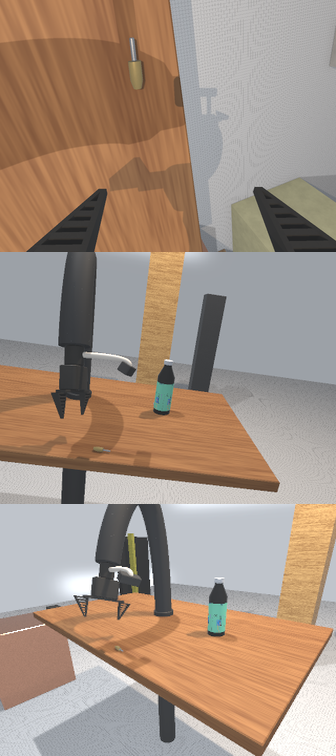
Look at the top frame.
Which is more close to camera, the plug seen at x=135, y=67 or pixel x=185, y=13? It's the plug seen at x=135, y=67.
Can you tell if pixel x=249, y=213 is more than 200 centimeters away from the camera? no
